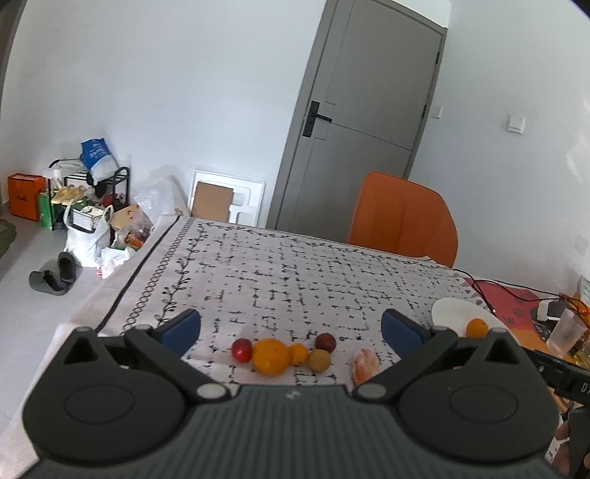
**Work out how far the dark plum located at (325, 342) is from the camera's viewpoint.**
0.30 m

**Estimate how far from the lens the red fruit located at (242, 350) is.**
0.26 m

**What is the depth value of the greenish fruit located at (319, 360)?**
0.27 m

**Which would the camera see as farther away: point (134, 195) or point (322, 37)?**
point (134, 195)

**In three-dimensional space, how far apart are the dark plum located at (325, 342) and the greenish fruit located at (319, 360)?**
0.03 m

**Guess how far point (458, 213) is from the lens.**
1.27 m

